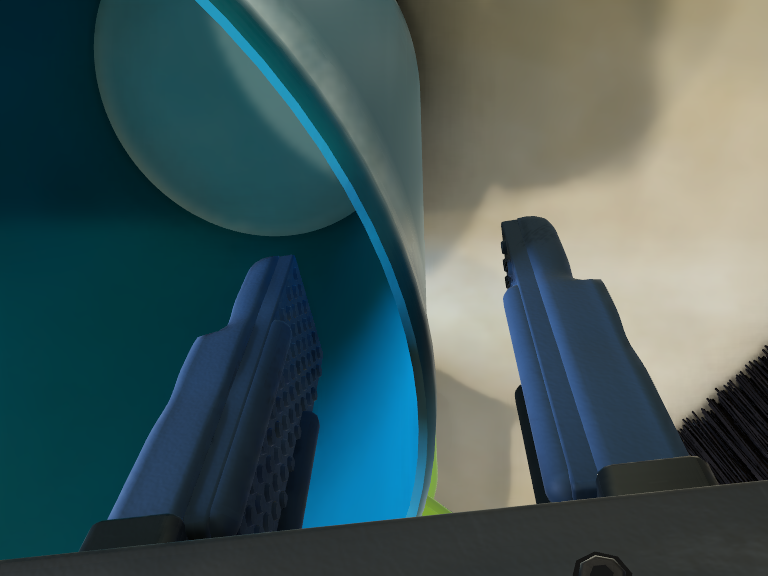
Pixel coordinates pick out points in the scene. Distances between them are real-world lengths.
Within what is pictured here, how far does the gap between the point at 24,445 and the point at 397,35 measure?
22.7cm

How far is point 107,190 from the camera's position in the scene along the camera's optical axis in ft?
1.275

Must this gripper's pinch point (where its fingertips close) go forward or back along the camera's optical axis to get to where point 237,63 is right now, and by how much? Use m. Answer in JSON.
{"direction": "forward", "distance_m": 0.221}

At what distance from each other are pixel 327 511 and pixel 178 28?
27.7cm

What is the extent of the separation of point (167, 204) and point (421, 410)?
32.4 cm

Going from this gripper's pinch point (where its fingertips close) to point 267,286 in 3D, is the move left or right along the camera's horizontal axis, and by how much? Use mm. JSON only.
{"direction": "left", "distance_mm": 29}

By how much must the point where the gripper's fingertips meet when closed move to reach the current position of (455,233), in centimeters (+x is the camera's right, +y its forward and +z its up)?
(3.9, 26.2, 3.4)

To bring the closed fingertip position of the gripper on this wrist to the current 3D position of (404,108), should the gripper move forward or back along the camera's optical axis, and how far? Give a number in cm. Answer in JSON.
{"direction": "forward", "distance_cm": 5.9}

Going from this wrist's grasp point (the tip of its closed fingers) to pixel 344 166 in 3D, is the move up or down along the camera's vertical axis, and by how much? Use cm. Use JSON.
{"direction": "up", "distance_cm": 2.1}

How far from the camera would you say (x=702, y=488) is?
6.3 centimetres

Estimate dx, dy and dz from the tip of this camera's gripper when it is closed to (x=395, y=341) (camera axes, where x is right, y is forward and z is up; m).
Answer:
(-0.001, 0.082, -0.018)

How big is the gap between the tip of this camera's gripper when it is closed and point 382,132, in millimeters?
37

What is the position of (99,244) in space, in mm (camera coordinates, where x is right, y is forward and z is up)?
(-154, 367, 23)

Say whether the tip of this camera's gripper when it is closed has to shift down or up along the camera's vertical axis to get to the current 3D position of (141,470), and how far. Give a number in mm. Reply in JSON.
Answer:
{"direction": "down", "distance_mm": 25}

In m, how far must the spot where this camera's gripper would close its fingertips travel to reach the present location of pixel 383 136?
0.036

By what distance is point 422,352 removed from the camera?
0.422 ft

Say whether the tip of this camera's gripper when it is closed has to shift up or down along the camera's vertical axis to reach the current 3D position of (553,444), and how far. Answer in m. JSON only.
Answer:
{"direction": "down", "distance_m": 0.019}

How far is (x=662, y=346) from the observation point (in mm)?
436

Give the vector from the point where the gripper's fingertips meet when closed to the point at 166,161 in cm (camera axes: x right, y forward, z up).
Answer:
(-13.7, 25.7, 7.7)

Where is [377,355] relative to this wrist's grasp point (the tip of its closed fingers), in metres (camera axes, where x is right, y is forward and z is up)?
(-0.008, 0.101, -0.024)
